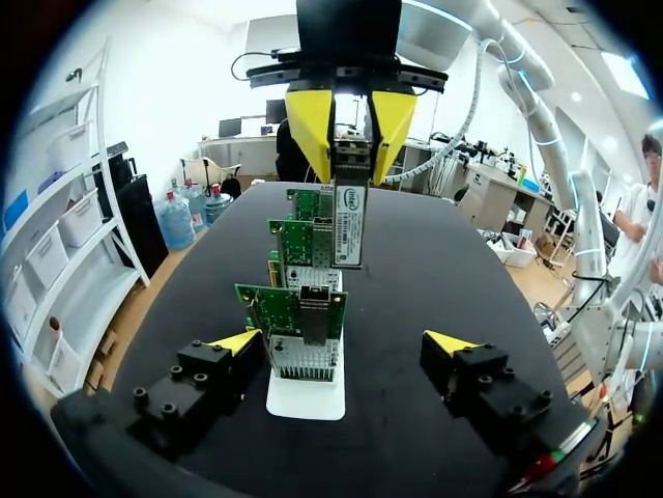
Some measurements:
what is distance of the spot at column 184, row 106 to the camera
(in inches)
60.7 in
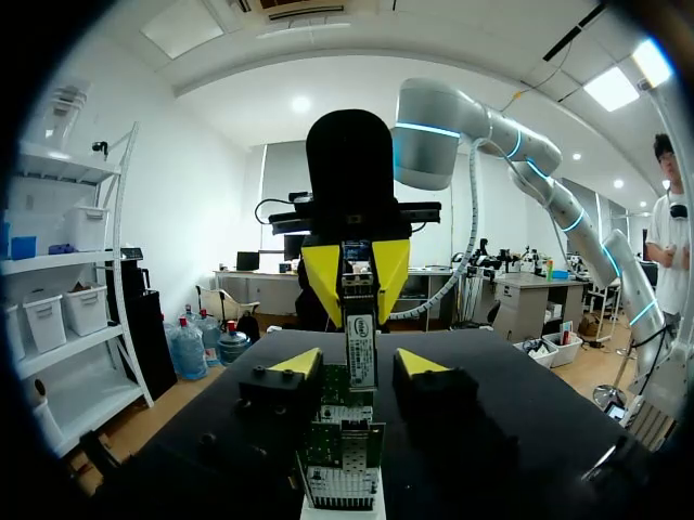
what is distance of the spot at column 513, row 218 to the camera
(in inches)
107.8 in
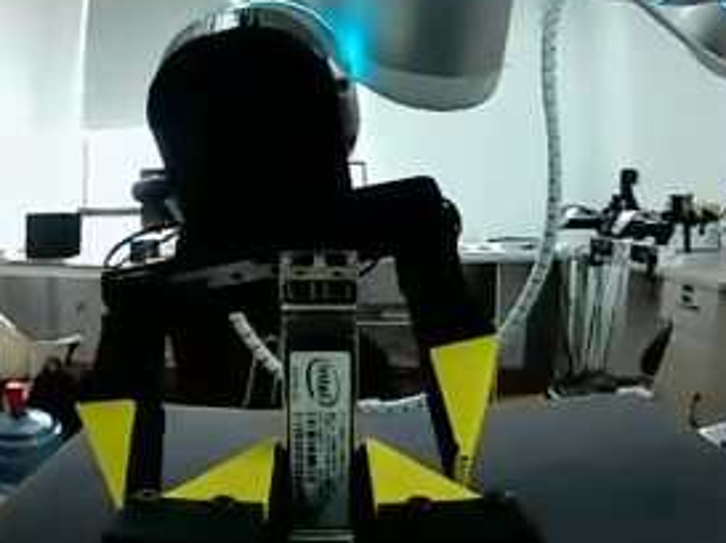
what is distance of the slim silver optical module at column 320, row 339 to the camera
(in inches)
4.3 in
